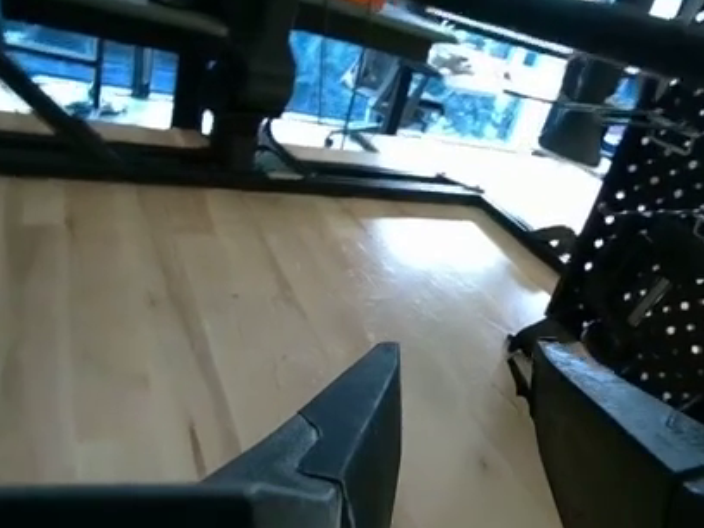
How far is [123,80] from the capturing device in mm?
3311

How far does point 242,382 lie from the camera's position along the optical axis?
0.402 metres

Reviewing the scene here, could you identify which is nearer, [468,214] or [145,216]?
[145,216]

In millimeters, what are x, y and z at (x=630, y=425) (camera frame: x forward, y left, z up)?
(66, -35, -20)

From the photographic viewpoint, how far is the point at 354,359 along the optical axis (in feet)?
1.486

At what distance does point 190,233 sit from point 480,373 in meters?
0.309

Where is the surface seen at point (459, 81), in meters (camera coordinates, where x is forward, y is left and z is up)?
(2.213, -0.437, 0.732)

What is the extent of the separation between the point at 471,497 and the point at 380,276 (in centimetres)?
26.8

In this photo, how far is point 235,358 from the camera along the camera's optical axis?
1.385 feet

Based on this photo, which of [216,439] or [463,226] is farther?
[463,226]

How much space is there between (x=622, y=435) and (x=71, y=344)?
15.89 inches

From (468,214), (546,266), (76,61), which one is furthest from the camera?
(76,61)

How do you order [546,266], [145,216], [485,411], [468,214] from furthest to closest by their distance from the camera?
[468,214], [546,266], [145,216], [485,411]

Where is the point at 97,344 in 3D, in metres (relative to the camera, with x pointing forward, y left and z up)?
(0.405, 0.173, -0.055)

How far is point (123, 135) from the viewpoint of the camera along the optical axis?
0.735m

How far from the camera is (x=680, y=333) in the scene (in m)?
0.429

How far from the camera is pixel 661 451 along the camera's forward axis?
59 mm

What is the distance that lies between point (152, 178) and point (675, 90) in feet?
1.708

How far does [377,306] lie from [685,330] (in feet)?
0.878

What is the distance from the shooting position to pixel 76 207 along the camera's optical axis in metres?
0.558

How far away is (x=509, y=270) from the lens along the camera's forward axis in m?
0.671

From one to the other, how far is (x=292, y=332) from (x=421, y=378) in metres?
0.112

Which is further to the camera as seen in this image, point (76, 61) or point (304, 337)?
point (76, 61)
